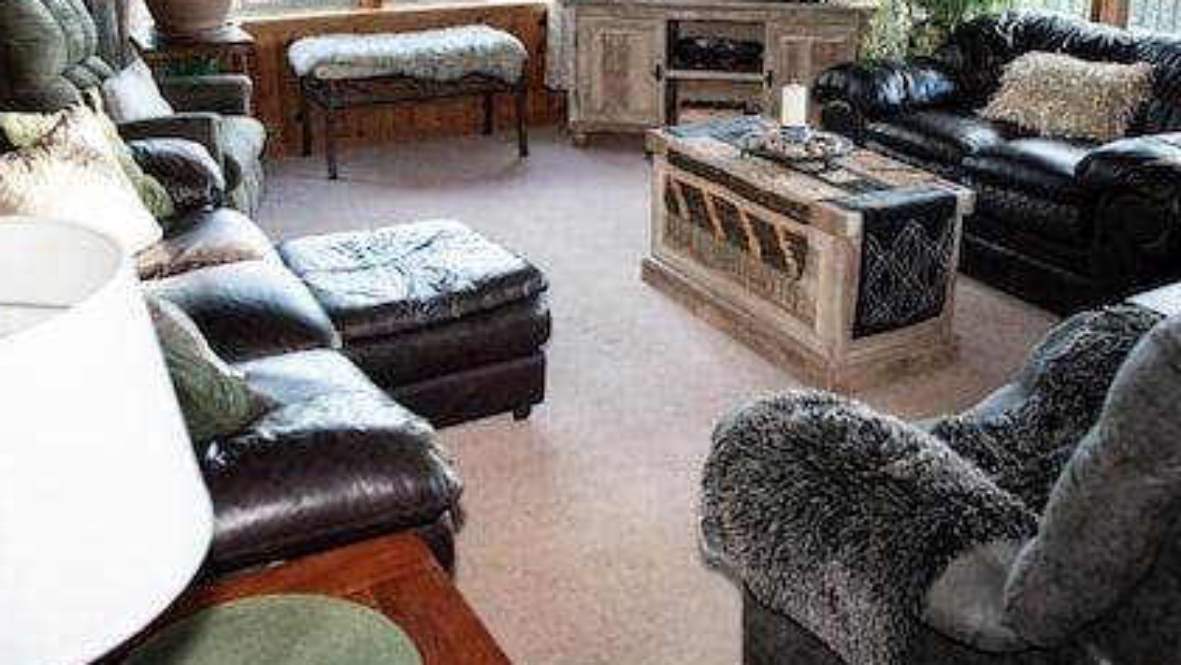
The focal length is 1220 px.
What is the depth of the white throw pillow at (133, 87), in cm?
405.9
